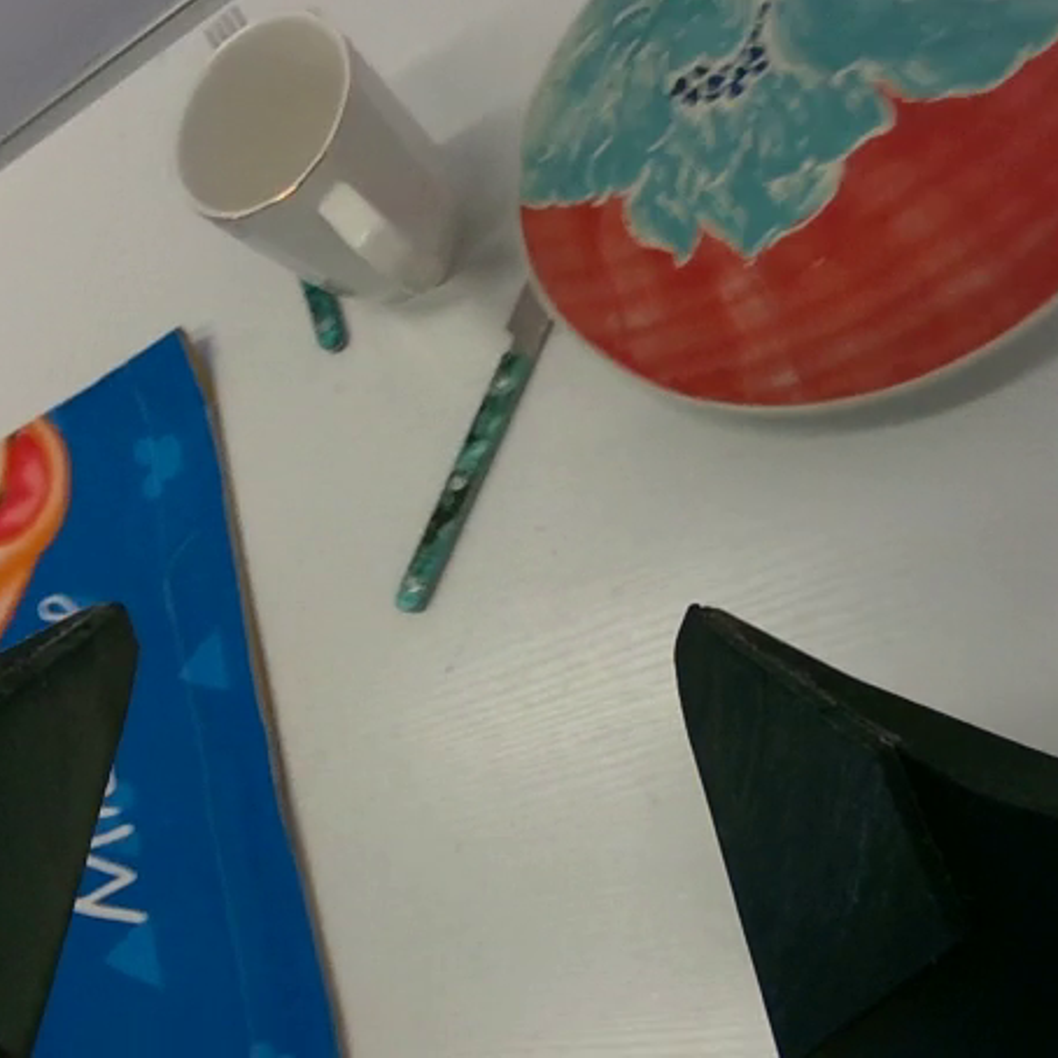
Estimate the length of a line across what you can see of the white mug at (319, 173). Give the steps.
Physical span ≈ 7.7 cm
Edges: (243, 240), (399, 104)
Span in the image = √((399 − 243)² + (240 − 104)²) = 207 px
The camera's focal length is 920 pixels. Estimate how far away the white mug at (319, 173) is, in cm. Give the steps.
Distance = focal length × physical span / span in the image = 920 × 7.7 / 207 = 34.2 cm
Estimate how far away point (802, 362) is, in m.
0.303
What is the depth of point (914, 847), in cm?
7.7
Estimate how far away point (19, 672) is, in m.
0.110
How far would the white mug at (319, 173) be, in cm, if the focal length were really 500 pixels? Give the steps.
Distance = focal length × physical span / span in the image = 500 × 7.7 / 207 = 18.6 cm
